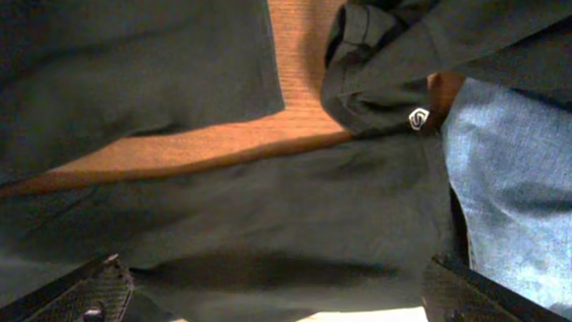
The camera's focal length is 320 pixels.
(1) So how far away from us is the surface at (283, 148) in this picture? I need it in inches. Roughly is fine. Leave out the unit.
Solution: 10
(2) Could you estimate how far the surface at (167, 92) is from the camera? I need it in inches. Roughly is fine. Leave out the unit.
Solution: 10
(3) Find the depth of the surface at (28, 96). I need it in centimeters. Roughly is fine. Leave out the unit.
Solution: 26
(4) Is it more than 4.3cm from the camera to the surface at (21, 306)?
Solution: Yes
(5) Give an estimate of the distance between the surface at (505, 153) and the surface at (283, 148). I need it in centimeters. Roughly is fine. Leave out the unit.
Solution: 16
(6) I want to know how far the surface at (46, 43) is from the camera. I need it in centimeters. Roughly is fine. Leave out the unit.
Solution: 26
